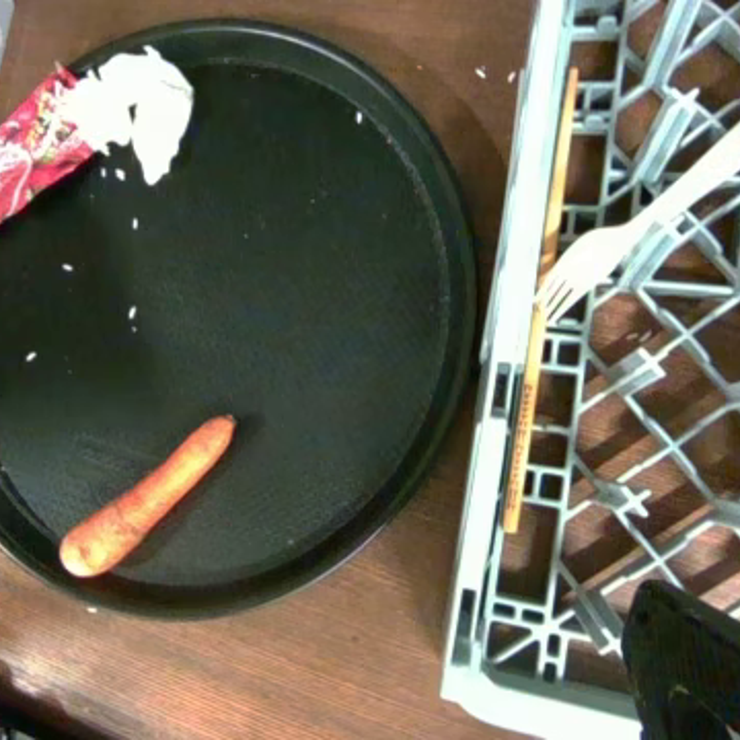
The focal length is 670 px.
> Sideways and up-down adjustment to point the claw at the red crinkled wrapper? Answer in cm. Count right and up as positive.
(-16.9, +2.1)
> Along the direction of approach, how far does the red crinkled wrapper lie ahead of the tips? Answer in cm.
37.7
